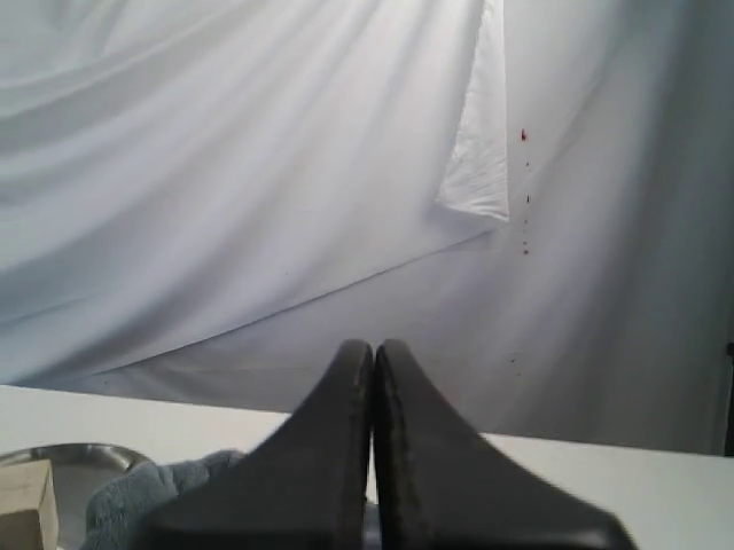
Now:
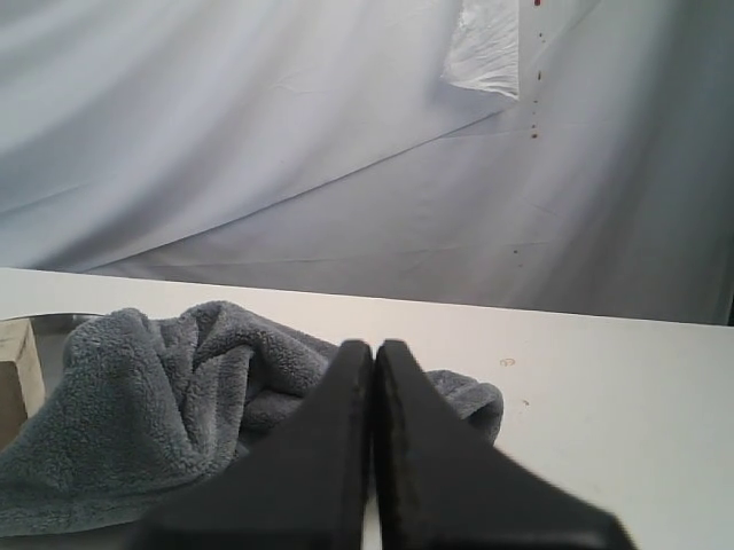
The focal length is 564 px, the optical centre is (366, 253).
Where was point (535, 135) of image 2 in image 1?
[526, 251]
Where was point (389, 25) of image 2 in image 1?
[388, 153]
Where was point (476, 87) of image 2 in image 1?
[468, 210]
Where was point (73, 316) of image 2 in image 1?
[88, 446]
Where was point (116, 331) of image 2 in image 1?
[137, 491]
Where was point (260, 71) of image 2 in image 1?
[269, 191]
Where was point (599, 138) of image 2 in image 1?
[585, 256]
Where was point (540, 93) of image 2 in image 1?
[529, 214]
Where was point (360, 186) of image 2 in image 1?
[360, 296]
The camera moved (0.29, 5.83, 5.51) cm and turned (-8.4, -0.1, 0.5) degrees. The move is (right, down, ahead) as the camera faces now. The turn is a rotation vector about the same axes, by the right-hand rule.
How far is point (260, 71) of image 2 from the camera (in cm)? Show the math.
Same point in image 1: (269, 191)
Lens distortion: small
With the camera's turn undone = (269, 191) rotated by (8.4, 0.1, -0.5) degrees = (266, 106)
Parallax in y = 106 - 71 = 35 px
Pixels from centre = 106 - 253 = -147 px
Depth = (focal length * move down - pixels from centre * move ahead) / parallax = (564 * 5.83 - (-147) * 5.51) / 35 = (3288.12 - (-809.97)) / 35 = 4098.09 / 35 = 117.1 cm
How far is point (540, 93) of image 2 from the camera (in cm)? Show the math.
Same point in image 1: (529, 214)
Lens distortion: small
With the camera's turn undone = (529, 214) rotated by (8.4, 0.1, -0.5) degrees = (533, 128)
Parallax in y = 128 - 93 = 35 px
Pixels from centre = 128 - 253 = -125 px
Depth = (focal length * move down - pixels from centre * move ahead) / parallax = (564 * 5.83 - (-125) * 5.51) / 35 = (3288.12 - (-688.75)) / 35 = 3976.87 / 35 = 113.6 cm
